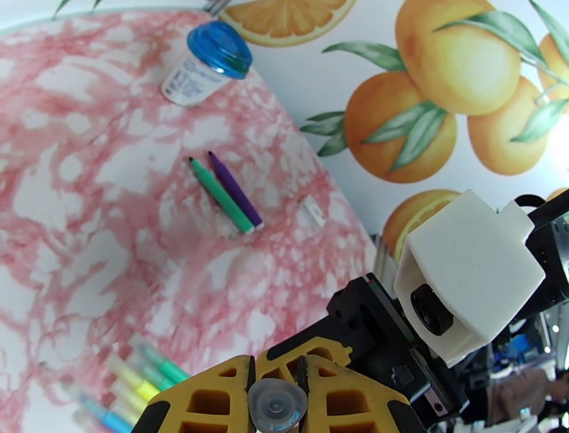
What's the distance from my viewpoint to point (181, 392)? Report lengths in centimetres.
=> 6.5
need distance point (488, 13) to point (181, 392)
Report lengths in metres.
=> 0.732
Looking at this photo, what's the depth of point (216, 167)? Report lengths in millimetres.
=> 384
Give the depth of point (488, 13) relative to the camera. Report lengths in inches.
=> 14.6
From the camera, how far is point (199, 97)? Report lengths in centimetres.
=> 37.4
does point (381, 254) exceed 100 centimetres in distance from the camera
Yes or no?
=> No.
